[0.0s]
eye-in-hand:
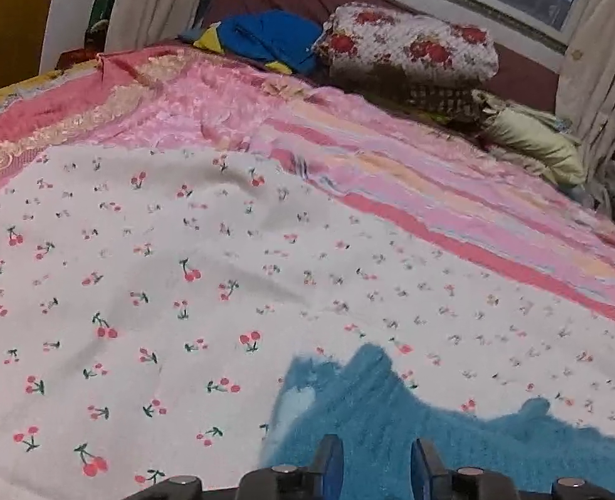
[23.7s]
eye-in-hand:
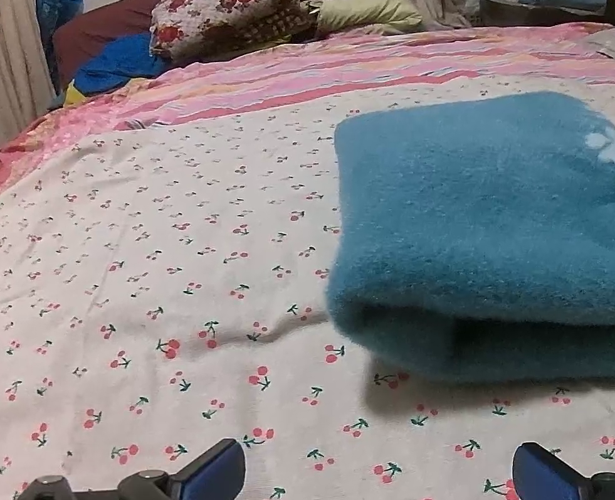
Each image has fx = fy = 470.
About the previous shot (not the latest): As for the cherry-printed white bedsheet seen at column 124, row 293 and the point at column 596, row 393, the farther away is the point at column 596, row 393.
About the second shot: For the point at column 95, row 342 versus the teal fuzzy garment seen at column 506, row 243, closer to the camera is the teal fuzzy garment seen at column 506, row 243.
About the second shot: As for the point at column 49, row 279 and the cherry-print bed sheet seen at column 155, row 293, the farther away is the point at column 49, row 279.
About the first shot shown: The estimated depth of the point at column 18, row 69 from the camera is 38.6 inches.
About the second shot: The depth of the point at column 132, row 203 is 17.7 inches.
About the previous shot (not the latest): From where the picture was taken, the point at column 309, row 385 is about 7.9 inches away.
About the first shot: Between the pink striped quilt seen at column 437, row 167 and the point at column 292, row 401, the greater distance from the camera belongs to the pink striped quilt seen at column 437, row 167.
